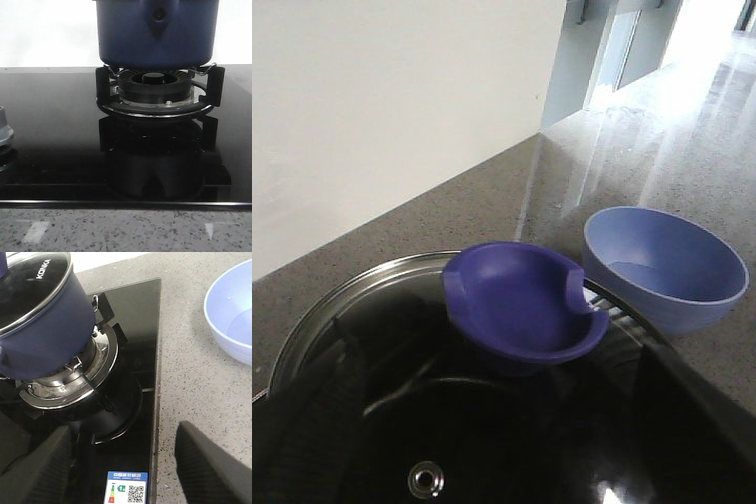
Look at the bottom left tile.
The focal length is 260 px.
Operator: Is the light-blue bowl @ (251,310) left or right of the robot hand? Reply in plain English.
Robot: Hmm, right.
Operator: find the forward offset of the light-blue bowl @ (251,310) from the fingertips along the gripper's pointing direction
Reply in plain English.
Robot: Estimated 245 millimetres.
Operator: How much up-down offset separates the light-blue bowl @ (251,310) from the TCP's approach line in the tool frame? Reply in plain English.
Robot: Move 28 millimetres up.
